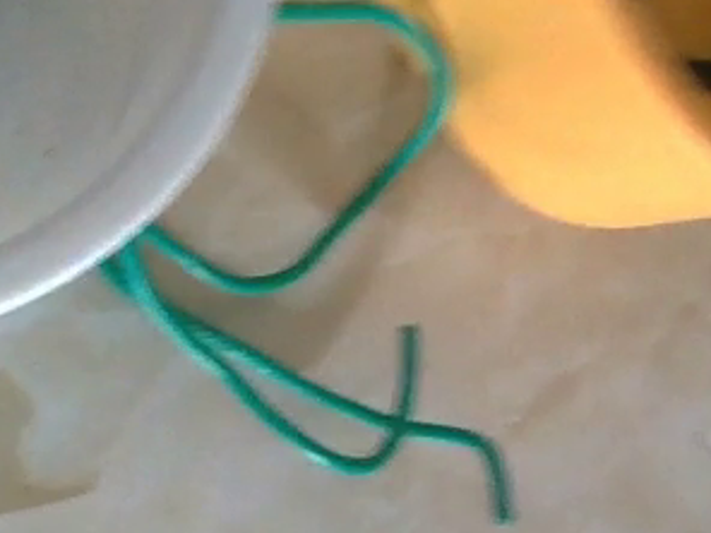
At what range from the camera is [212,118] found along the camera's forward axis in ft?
0.320

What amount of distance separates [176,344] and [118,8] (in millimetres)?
58

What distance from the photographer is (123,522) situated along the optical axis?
0.495 ft

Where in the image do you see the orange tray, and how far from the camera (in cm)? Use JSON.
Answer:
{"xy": [577, 87], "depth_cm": 13.7}

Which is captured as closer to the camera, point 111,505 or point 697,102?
point 697,102

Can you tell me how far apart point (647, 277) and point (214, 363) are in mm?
97

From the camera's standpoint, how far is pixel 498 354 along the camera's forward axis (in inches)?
7.30

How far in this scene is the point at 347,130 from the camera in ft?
0.585

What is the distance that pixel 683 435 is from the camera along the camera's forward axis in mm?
202

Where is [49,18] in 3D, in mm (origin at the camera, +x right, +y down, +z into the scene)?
(-50, -41, 158)

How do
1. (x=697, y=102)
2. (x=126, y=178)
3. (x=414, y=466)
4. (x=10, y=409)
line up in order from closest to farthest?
1. (x=126, y=178)
2. (x=697, y=102)
3. (x=10, y=409)
4. (x=414, y=466)

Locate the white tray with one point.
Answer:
(85,183)

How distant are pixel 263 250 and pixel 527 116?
0.050 metres

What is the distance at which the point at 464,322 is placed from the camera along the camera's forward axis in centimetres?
18.3

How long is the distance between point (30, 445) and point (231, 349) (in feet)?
0.121

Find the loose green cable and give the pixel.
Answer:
(332, 404)

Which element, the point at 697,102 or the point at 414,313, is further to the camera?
the point at 414,313

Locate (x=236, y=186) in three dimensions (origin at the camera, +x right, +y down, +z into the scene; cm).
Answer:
(-2.1, -1.4, 16.7)

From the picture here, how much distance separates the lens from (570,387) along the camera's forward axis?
19.2 cm

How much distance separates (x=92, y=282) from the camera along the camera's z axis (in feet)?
0.507
